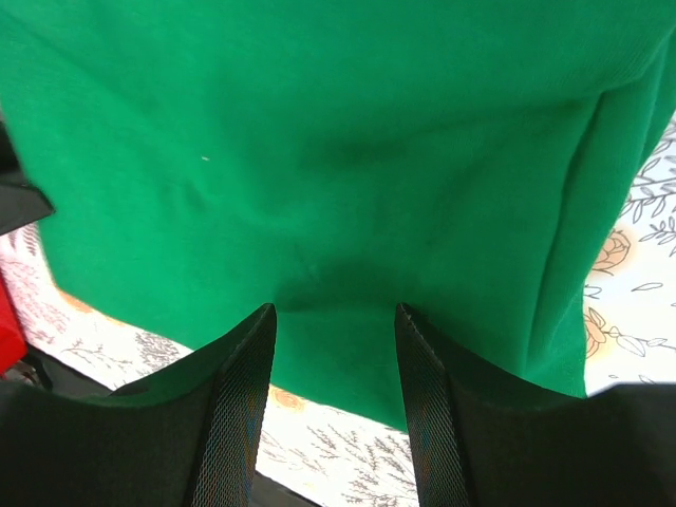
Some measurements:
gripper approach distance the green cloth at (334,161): 0.024 m.
